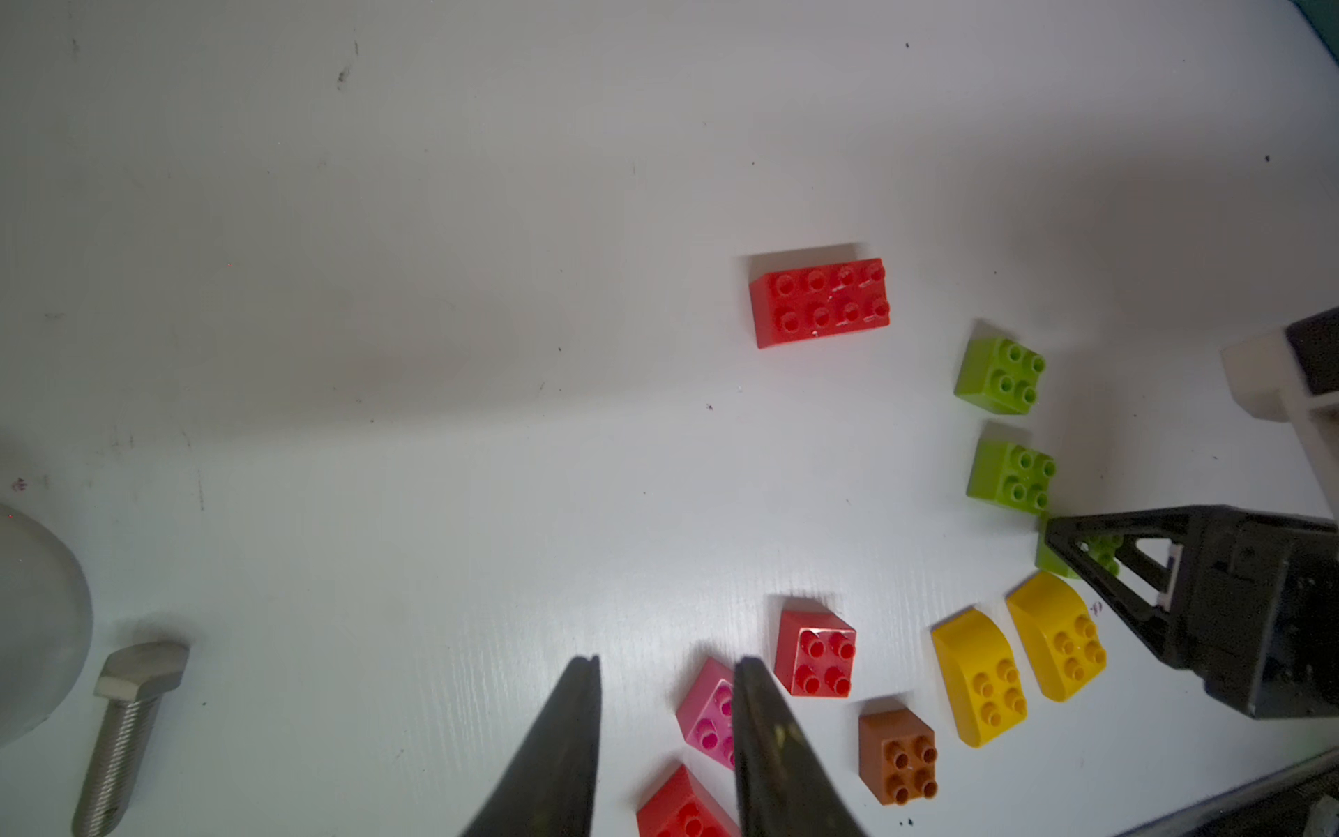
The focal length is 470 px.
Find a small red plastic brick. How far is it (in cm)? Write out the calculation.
Position in the image: (825, 300)
Edge pixels: (753, 312), (886, 292)
Size in the image = √((886 − 753)² + (312 − 292)²) = 134 px
True size ≈ 6.8 cm
Distance = focal length × true size / size in the image = 470 × 6.8 / 134 = 23.9 cm
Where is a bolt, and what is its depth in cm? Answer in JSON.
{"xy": [141, 672], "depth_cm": 17.1}
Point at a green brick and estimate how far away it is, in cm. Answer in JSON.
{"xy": [1001, 367], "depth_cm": 24.9}
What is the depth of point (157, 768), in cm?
18.7
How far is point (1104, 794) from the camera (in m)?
0.288
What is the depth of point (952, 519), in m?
0.264
